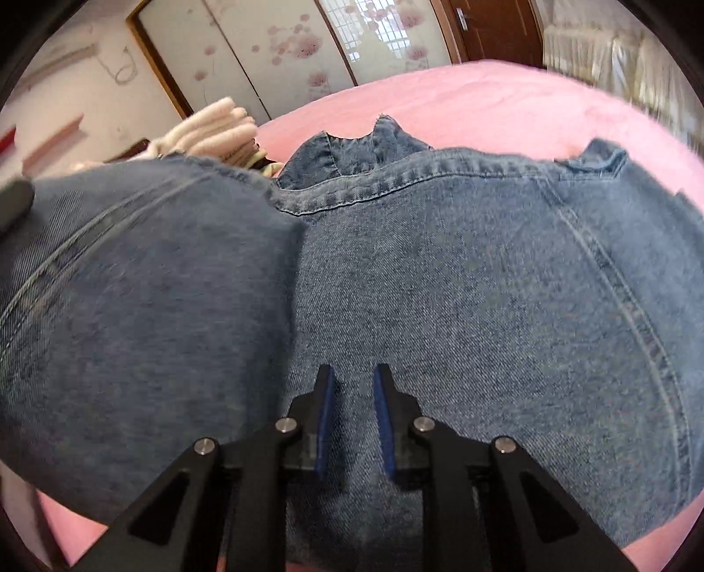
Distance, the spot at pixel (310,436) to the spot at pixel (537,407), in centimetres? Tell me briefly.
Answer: Roughly 8.5cm in a straight line.
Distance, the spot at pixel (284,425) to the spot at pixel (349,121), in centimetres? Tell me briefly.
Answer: Roughly 62.8cm in a straight line.
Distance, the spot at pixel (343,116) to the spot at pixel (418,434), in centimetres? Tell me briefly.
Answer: Roughly 71.4cm in a straight line.
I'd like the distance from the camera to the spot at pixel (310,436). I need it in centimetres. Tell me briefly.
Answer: 7.1cm from the camera.
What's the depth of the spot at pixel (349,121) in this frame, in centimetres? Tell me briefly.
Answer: Maybe 51.4cm.
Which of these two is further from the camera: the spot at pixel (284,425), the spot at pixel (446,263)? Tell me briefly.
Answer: The spot at pixel (446,263) lies farther out.
